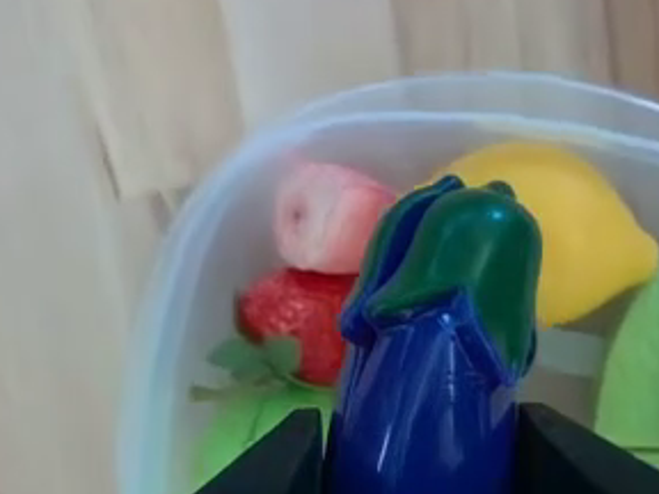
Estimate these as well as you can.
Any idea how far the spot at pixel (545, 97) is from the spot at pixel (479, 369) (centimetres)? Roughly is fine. Just about 8 cm.
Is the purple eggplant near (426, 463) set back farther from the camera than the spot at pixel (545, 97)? No.
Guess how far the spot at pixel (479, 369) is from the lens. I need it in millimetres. About 90 mm.
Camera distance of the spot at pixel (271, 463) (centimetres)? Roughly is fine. The depth is 8 cm.
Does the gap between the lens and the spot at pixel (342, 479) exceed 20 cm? No.
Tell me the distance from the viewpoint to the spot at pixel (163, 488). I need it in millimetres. Estimated at 179 mm.
